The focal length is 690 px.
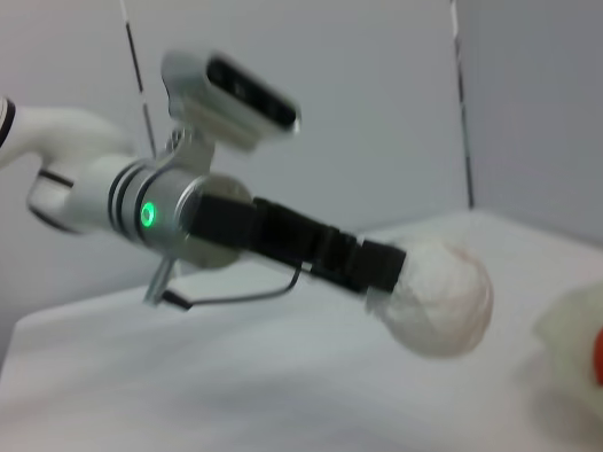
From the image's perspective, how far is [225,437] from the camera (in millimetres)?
476

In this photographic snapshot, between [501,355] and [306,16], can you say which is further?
[306,16]

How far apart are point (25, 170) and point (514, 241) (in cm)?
55.9

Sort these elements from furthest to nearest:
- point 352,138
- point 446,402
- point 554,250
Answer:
point 352,138
point 554,250
point 446,402

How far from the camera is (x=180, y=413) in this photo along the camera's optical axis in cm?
51.9

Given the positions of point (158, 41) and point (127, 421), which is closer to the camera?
point (127, 421)

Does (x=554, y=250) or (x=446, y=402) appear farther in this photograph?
(x=554, y=250)

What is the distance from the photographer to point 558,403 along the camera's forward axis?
1.504ft

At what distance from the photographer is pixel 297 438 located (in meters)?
0.459

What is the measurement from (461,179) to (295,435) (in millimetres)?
554

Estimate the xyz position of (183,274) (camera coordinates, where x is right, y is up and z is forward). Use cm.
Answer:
(-14.5, -6.0, 85.4)

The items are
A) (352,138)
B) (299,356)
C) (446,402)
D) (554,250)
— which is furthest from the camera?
(352,138)

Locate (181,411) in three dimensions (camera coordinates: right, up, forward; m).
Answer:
(-0.090, -0.138, 0.522)

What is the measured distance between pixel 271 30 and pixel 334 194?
0.719 feet

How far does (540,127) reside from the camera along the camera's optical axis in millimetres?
768

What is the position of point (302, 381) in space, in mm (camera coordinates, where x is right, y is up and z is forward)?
(0, -120, 539)

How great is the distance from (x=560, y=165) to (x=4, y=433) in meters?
0.592

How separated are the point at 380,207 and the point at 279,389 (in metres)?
0.428

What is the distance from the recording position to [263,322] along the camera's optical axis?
667 millimetres

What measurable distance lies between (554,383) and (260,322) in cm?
28.1

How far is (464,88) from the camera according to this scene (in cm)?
88.8

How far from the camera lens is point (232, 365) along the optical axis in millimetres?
586

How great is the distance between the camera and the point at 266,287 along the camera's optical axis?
0.766m
